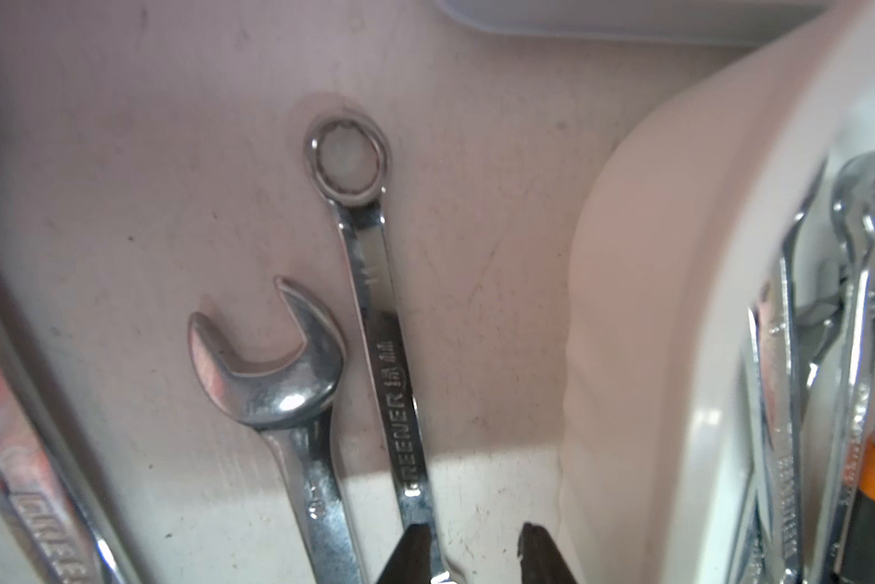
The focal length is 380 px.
Estimate how far from the lens the chrome wrench at (84, 540) is. I need it in cm. Tell me briefly. Around 10.0 centimeters.
Where does the chrome wrench at (84, 540) sit laterally compared with the fingertips (cm)? Tell me briefly. 10.3 centimeters to the left, more or less.
